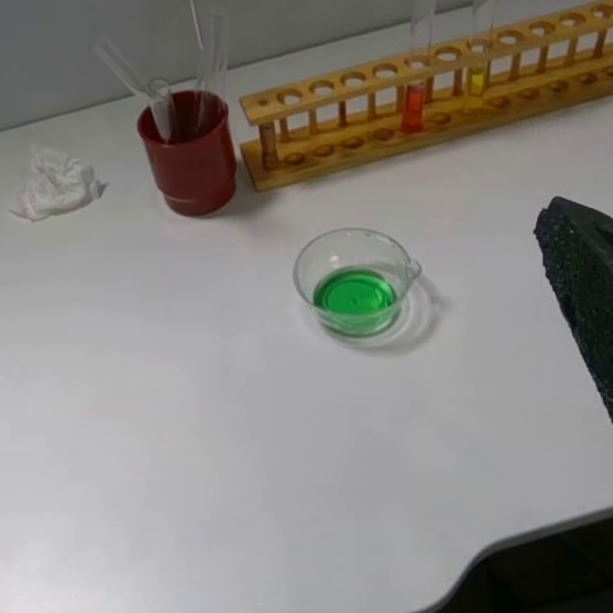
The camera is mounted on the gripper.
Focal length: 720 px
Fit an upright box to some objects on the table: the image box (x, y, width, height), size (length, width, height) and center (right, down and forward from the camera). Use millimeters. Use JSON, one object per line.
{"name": "glass bowl", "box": [294, 228, 128, 109], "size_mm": [102, 90, 28], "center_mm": [43, -22, 572]}

